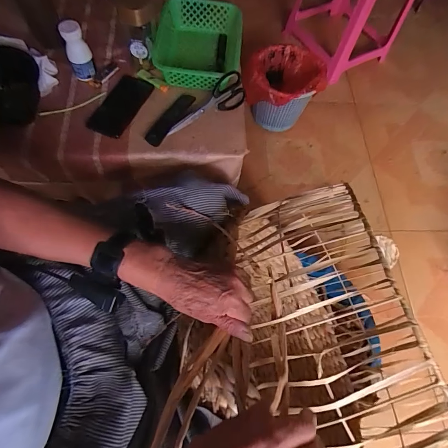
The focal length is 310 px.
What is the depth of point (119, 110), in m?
0.650
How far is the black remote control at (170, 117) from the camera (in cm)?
64.3
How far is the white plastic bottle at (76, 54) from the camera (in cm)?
63.3
